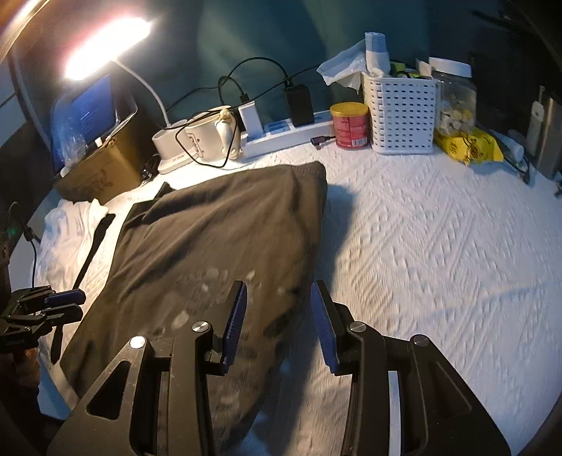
<question>Need the farther of the spot at (258, 388) and the spot at (431, 249) from the camera.</question>
<answer>the spot at (431, 249)</answer>
<question>Is distance camera to the spot at (422, 302) smaller than 0.063 m? (yes/no)</question>
<answer>no</answer>
<question>distance the spot at (273, 305) and the spot at (240, 411)</question>
<answer>0.084 m</answer>
<question>The spot at (273, 305) — depth?</question>
<answer>0.150 m</answer>
<question>From the camera's point of view, which is nearer: the spot at (240, 411) or the spot at (278, 99)?</question>
<answer>the spot at (240, 411)</answer>
